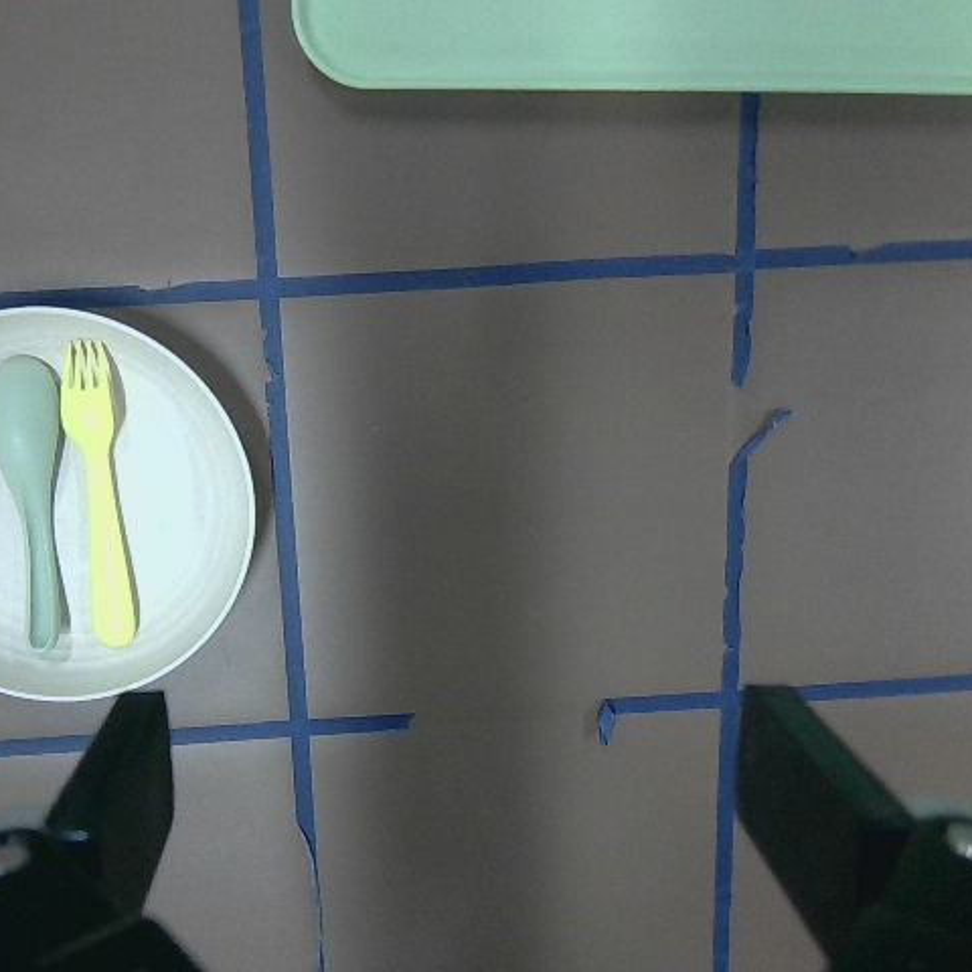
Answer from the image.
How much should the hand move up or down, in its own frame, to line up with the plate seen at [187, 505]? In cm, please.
It's 4.0 centimetres down in the gripper's frame.
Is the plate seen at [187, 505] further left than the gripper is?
Yes
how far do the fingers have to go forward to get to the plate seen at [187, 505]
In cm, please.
That'd be 32.3 centimetres.
